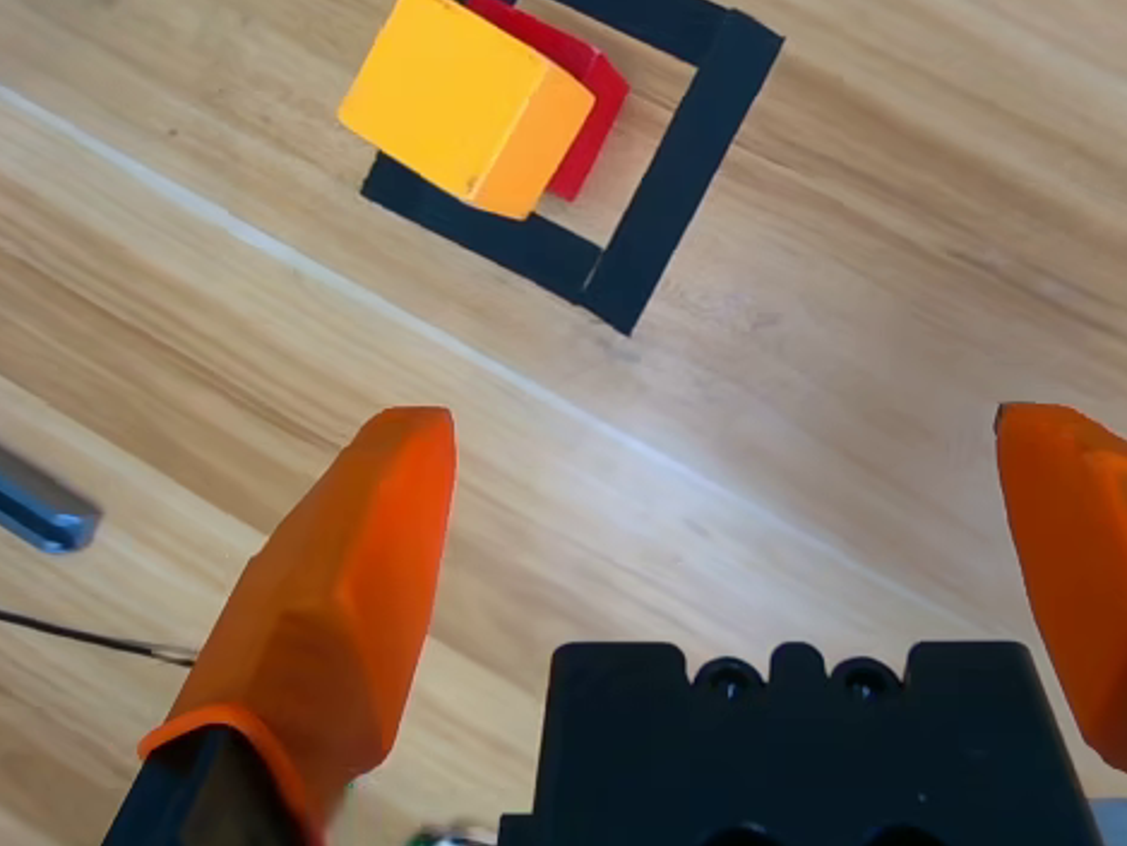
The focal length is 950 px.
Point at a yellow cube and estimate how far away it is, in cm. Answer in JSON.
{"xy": [467, 104], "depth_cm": 22.1}
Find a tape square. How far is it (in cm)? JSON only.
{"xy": [686, 176], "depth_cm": 29.1}
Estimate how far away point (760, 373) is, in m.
0.291
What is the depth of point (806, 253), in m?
0.287
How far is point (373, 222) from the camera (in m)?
0.307
